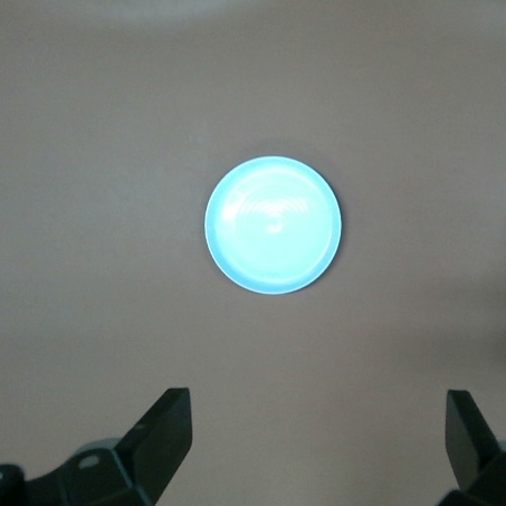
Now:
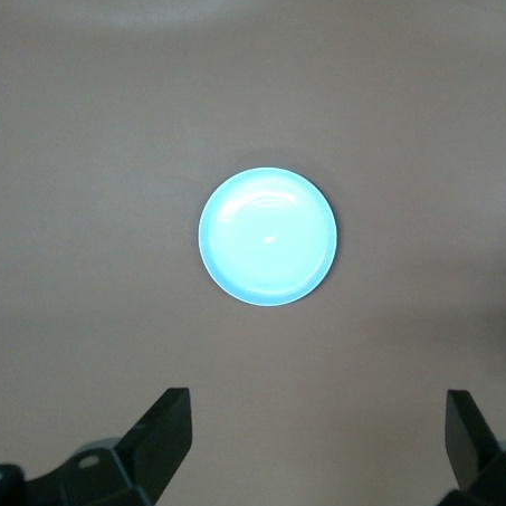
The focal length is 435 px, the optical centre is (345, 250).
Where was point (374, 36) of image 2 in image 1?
[378, 28]
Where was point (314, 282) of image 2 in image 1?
[319, 269]
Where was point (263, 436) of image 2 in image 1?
[267, 426]
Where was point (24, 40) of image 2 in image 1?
[40, 37]
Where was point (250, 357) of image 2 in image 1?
[255, 347]
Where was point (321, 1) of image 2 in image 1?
out of view
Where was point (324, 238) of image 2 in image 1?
[329, 226]
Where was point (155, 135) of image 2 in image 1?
[164, 127]
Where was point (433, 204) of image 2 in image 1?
[438, 193]
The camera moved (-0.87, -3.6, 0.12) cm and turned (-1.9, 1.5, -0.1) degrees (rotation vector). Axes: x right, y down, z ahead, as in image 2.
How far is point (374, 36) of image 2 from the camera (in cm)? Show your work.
In image 1: (378, 28)
Lens distortion: small
Without the rotation = (378, 28) rotated by (1.9, -1.5, 0.1) degrees = (367, 10)
Shift in y = 10 - 36 = -26 px
Pixels from centre = 10 - 250 = -240 px
Depth = (focal length * move down - pixels from centre * move ahead) / shift = (435 * (-3.6) - (-240) * 0.12) / (-26) = (-1566 - (-28.8)) / (-26) = -1537.2 / (-26) = 59.1 cm
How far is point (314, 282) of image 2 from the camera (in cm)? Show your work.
In image 1: (319, 269)
Lens distortion: small
Without the rotation = (319, 269) rotated by (1.9, -1.5, 0.1) degrees = (308, 255)
Shift in y = 255 - 282 = -27 px
Pixels from centre = 255 - 250 = 5 px
Depth = (focal length * move down - pixels from centre * move ahead) / shift = (435 * (-3.6) - 5 * 0.12) / (-27) = (-1566 - 0.6) / (-27) = -1566.6 / (-27) = 58.0 cm
